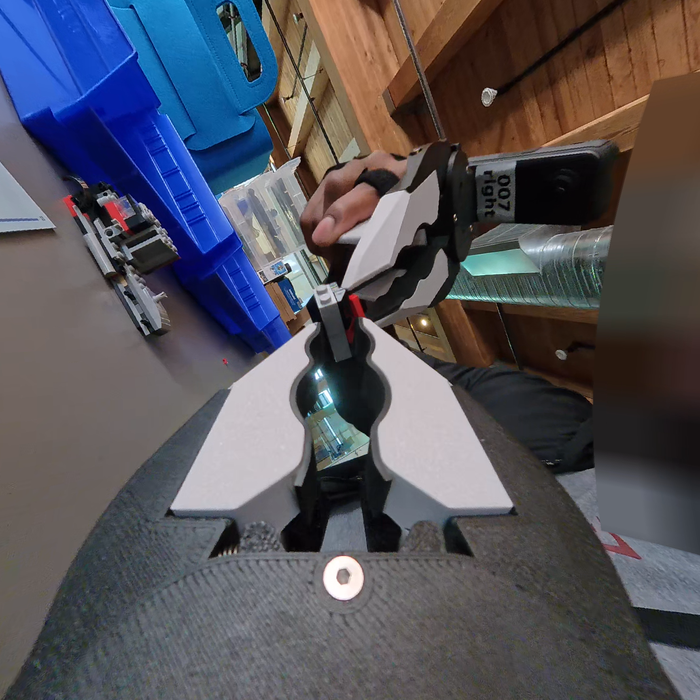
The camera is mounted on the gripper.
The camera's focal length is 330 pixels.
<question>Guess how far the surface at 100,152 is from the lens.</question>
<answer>about 27.3 centimeters</answer>
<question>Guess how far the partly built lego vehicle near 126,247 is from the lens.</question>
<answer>about 24.3 centimeters</answer>
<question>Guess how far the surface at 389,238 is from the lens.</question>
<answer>about 16.1 centimeters</answer>
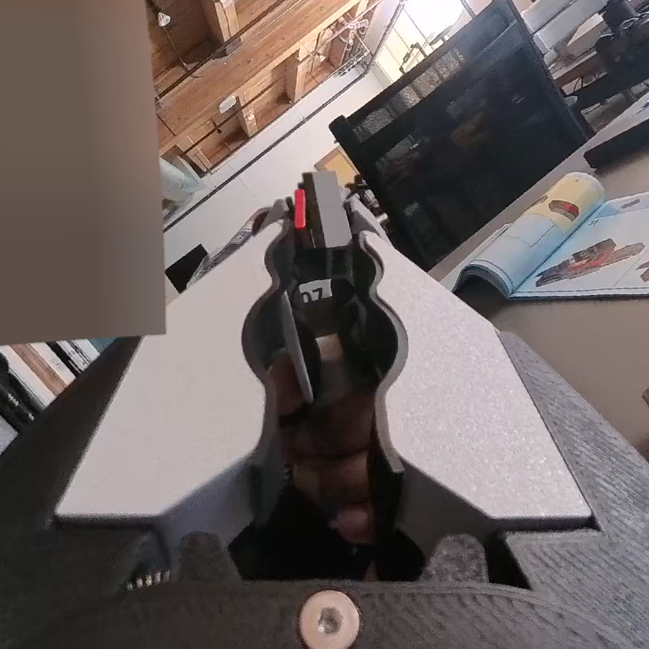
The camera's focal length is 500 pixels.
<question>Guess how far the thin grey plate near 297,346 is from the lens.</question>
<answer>about 18.9 centimeters</answer>
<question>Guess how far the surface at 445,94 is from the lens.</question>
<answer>about 96.2 centimeters</answer>
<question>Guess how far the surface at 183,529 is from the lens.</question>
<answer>about 6.7 centimeters</answer>
